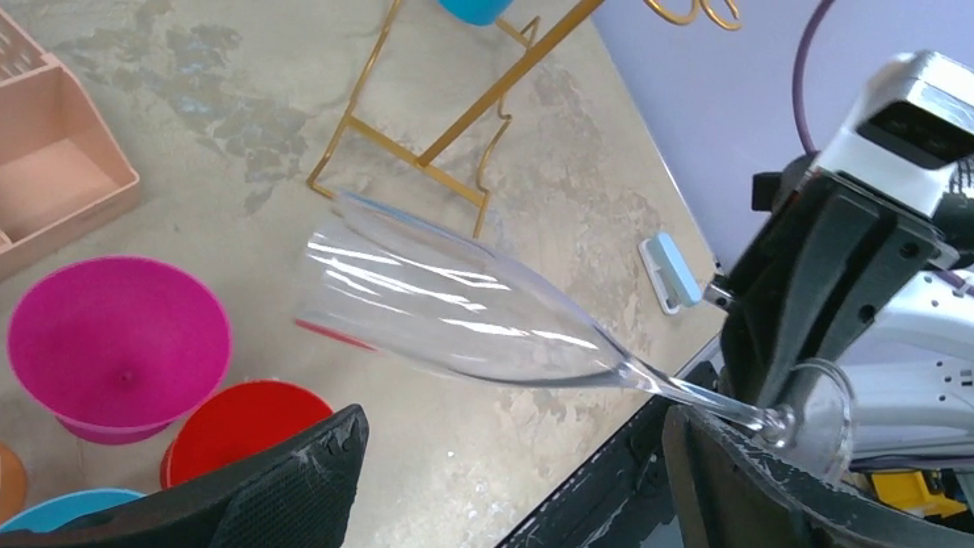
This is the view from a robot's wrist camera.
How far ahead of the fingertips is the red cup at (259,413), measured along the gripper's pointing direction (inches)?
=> approximately 3 inches
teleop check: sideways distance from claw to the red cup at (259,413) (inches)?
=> left: 6 inches
